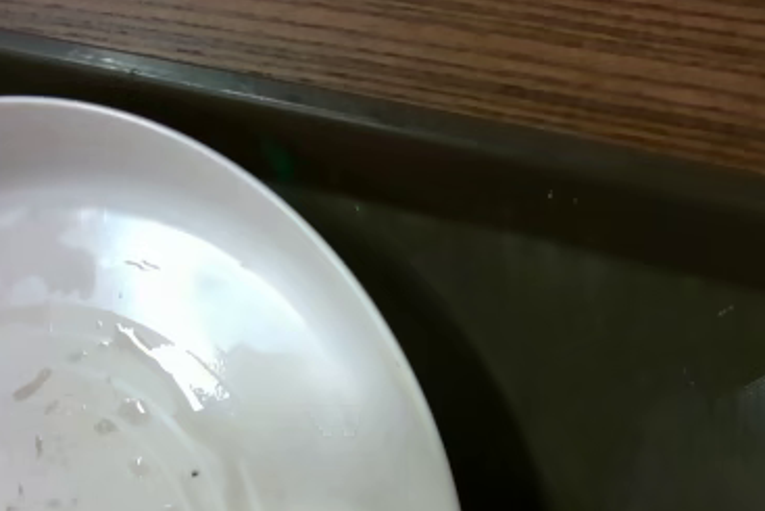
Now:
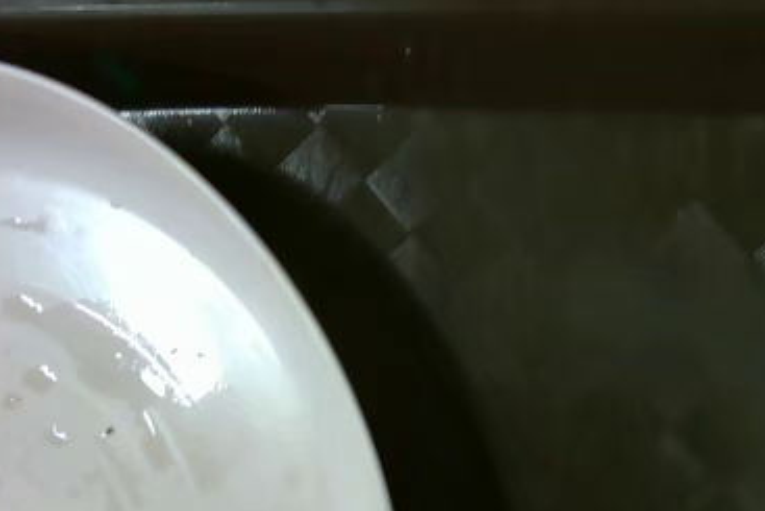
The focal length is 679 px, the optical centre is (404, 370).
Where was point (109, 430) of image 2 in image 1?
[194, 473]
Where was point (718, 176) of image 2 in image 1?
out of view
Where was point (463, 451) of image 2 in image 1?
out of view
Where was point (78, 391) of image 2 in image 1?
[176, 424]
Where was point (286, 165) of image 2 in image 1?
[414, 261]
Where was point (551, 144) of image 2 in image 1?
[657, 295]
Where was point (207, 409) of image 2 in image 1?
[295, 472]
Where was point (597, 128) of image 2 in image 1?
[701, 290]
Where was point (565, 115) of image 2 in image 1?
[675, 273]
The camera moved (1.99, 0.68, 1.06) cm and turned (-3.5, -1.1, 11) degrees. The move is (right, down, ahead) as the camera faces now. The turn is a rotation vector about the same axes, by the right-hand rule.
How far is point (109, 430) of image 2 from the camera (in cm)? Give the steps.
In image 1: (194, 473)
Lens distortion: small
Corrected for the turn = (194, 473) rotated by (3.5, 1.1, -11) degrees = (229, 467)
Disparity in x = 229 - 109 = 120 px
Pixels from centre = 229 - 404 = -175 px
Depth = (focal length * move right - pixels from centre * move ahead) / disparity = (679 * 1.99 - (-175) * 1.06) / 120 = (1351.21 - (-185.5)) / 120 = 1536.71 / 120 = 12.8 cm
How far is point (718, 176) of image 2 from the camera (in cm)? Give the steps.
In image 1: out of view, so can't triangulate
Estimated depth: about 10.3 cm
